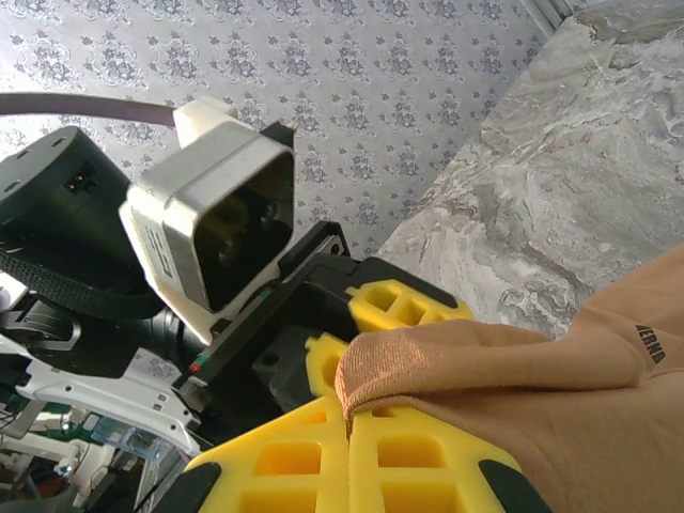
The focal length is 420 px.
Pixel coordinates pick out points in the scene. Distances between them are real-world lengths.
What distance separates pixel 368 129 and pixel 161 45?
340 millimetres

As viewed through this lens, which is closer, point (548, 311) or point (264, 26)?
point (548, 311)

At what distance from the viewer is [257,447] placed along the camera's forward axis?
0.07 m

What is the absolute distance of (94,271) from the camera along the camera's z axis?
0.560 feet

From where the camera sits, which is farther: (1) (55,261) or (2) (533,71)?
(2) (533,71)

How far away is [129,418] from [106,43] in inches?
20.01

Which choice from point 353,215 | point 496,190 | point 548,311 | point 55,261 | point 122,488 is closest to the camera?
point 55,261

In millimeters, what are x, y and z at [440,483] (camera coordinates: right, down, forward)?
(14, 32, 58)

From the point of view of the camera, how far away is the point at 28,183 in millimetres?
146

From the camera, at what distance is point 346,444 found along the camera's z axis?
0.228 ft

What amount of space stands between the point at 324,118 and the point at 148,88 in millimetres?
271

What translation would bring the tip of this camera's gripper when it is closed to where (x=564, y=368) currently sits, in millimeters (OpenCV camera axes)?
(53, -8, 8)

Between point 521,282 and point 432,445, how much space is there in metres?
0.41

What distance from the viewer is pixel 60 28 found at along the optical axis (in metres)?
0.57

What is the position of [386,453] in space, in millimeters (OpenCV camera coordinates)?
(7, 34, 71)

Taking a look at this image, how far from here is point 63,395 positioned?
412 mm

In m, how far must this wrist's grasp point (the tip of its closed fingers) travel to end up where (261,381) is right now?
0.06

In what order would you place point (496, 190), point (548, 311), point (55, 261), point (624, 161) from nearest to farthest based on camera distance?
point (55, 261) → point (548, 311) → point (624, 161) → point (496, 190)

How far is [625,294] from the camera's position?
1.019ft

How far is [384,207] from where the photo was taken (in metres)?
0.77

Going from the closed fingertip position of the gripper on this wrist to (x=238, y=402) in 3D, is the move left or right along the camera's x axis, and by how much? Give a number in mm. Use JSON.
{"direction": "left", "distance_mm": 36}

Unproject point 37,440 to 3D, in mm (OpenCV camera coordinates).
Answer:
(-856, 515, 1157)

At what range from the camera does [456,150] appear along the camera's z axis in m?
0.77

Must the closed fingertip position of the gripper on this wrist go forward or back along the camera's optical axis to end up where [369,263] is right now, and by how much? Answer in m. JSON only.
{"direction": "forward", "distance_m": 0.068}

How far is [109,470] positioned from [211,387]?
1.34 m

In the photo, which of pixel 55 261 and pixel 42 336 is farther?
pixel 42 336

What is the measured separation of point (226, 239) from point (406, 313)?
0.07m
